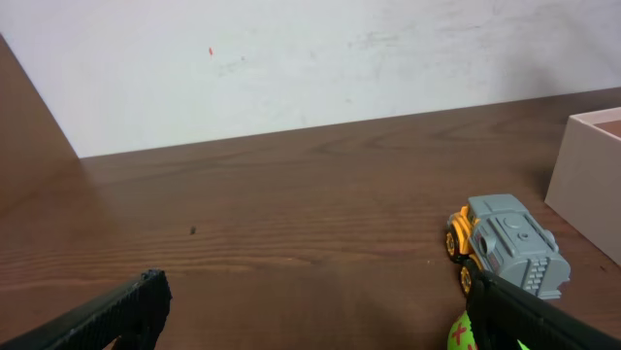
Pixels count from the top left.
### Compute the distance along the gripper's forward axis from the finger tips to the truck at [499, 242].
0.112 meters

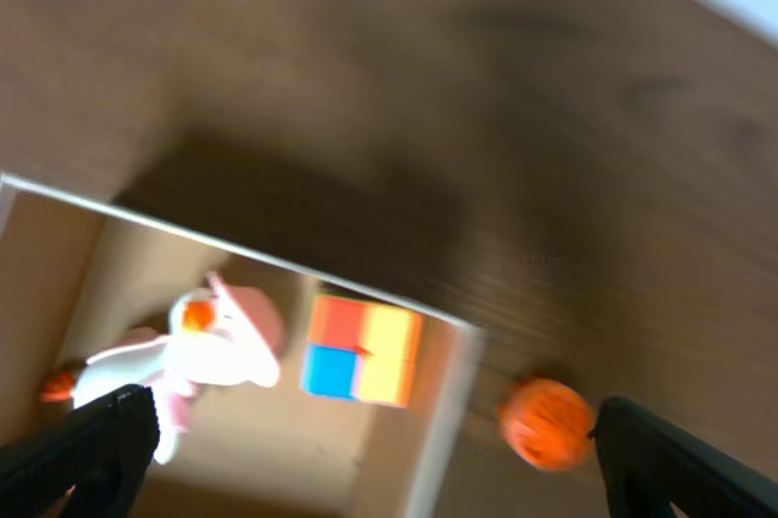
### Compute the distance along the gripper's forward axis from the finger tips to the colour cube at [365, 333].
0.126 meters

